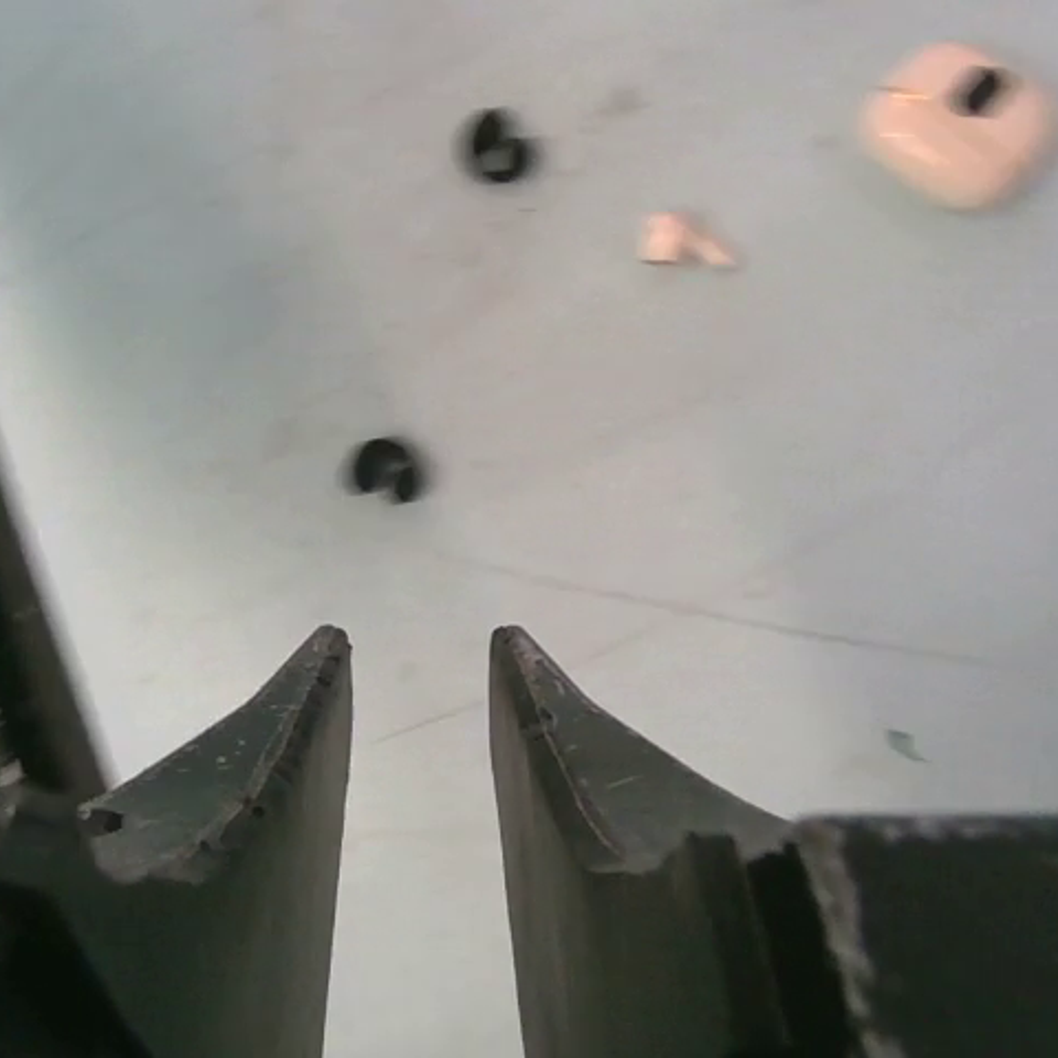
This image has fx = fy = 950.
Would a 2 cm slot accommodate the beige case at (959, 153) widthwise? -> No
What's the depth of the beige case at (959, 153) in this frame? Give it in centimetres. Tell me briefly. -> From where the picture was taken, the beige case at (959, 153) is about 29.6 cm away.
